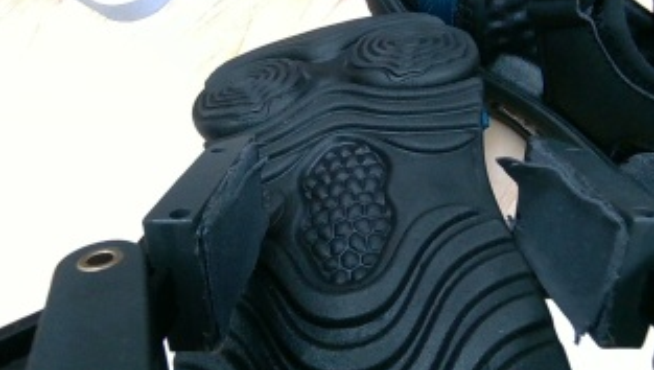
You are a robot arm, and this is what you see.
Checking point (347, 143) against point (538, 322), the farther from the camera turns out to be point (347, 143).
The camera is separated from point (55, 147) by 21.3 centimetres.
As the crow flies, the upturned sandal at (379, 247) to point (193, 147) is 12.5 centimetres.
